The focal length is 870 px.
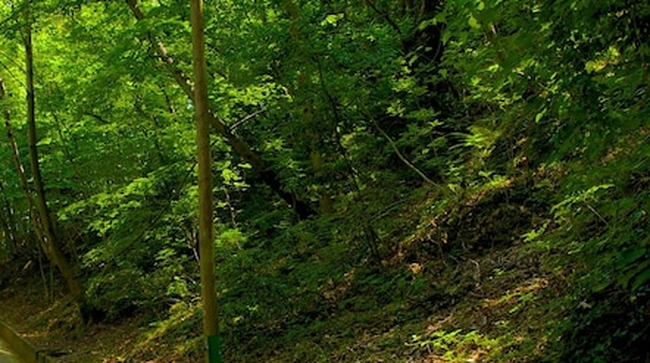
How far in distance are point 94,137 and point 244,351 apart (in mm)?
9881

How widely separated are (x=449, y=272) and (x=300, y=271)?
272cm

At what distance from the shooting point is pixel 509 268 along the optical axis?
29.9ft

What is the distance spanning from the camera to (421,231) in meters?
11.1

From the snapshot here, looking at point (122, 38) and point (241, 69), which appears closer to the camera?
point (241, 69)

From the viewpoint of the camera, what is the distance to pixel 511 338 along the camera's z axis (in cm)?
714

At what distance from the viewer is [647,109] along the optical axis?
429 centimetres

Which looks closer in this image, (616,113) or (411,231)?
(616,113)

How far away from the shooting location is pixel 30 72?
21.4 metres

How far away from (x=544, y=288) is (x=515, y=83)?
3.64m

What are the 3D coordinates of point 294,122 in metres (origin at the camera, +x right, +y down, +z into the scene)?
(-0.45, -0.84, 12.36)

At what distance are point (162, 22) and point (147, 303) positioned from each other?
736cm

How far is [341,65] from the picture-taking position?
445 inches

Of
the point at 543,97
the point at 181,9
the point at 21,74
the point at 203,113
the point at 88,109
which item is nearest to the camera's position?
the point at 543,97

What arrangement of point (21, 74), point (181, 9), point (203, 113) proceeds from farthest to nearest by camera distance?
point (21, 74)
point (181, 9)
point (203, 113)

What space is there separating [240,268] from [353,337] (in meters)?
3.61

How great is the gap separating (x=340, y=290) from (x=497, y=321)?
3782 millimetres

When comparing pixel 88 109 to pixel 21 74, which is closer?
pixel 88 109

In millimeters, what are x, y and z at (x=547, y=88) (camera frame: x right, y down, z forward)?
(1057, -450, 4426)

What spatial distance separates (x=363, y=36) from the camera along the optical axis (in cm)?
1144

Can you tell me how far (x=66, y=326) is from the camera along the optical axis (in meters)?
25.7

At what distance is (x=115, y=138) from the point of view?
57.0 ft

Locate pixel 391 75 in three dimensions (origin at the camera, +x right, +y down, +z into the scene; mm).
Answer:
(805, -1334, 11173)
